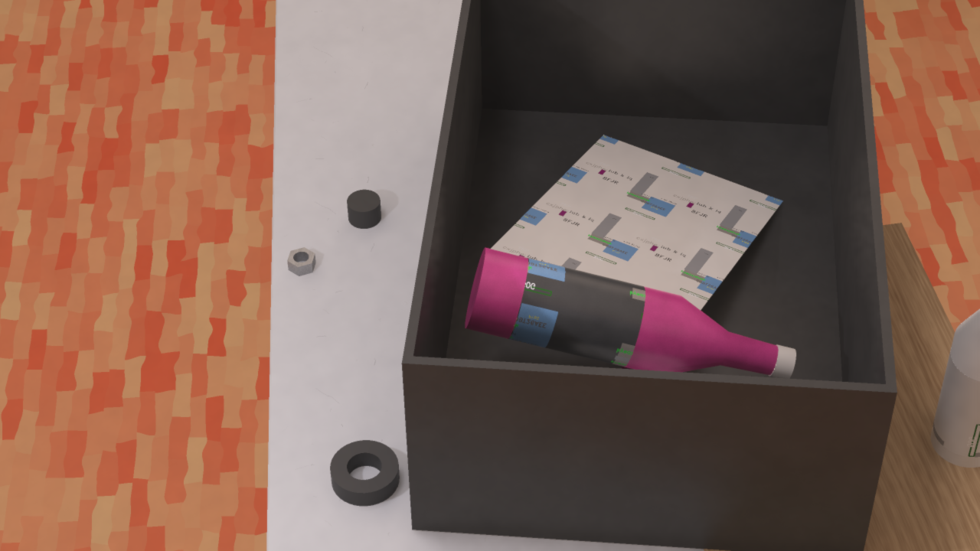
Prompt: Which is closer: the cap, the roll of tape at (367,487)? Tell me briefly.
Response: Looks like the roll of tape.

